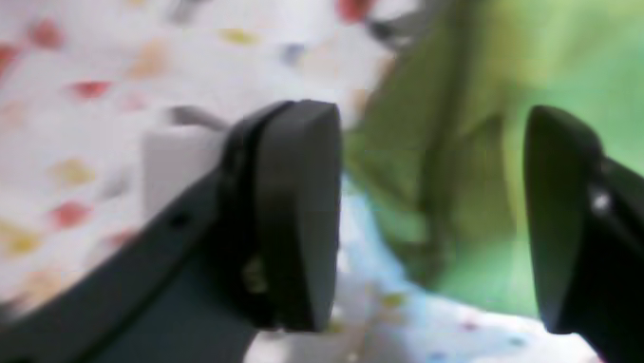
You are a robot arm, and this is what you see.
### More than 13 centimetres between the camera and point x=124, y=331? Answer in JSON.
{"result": false}

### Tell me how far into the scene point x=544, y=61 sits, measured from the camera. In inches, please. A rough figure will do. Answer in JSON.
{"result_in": 6}

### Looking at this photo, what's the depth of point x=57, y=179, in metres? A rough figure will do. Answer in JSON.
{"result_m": 0.18}

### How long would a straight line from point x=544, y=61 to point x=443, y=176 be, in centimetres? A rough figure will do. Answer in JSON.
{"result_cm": 4}

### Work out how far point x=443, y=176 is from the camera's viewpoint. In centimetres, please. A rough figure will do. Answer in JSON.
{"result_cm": 15}

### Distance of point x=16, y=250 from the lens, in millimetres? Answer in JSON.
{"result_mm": 186}

